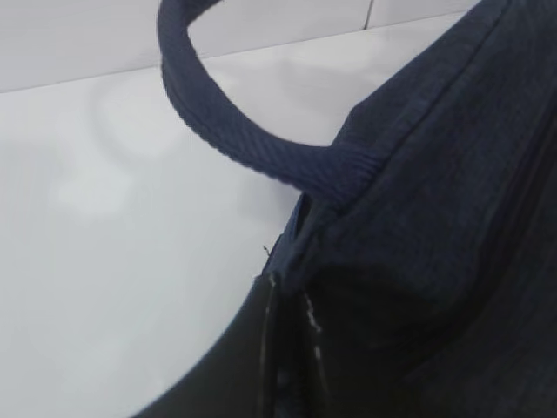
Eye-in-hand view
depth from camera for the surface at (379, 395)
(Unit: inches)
2.8
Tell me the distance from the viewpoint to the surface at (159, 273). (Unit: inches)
11.4
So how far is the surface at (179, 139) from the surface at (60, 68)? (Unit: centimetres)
14.2
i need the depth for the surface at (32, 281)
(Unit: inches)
11.1
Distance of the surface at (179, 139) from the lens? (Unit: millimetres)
360
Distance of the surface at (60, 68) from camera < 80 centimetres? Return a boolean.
True
